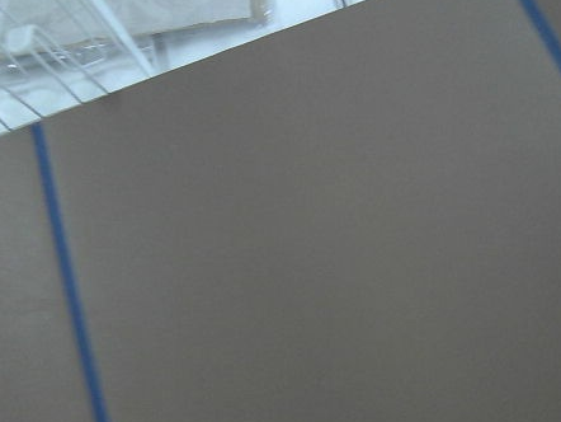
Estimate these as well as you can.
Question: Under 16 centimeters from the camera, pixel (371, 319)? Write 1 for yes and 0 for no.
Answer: 0

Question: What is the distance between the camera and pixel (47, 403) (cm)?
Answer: 42.2 centimeters

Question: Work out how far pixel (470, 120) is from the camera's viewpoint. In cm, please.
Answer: 42.5 centimeters

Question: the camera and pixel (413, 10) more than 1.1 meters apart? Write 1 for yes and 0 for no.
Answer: 0

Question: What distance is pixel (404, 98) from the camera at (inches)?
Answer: 17.4 inches

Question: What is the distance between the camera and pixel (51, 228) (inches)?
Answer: 18.5 inches

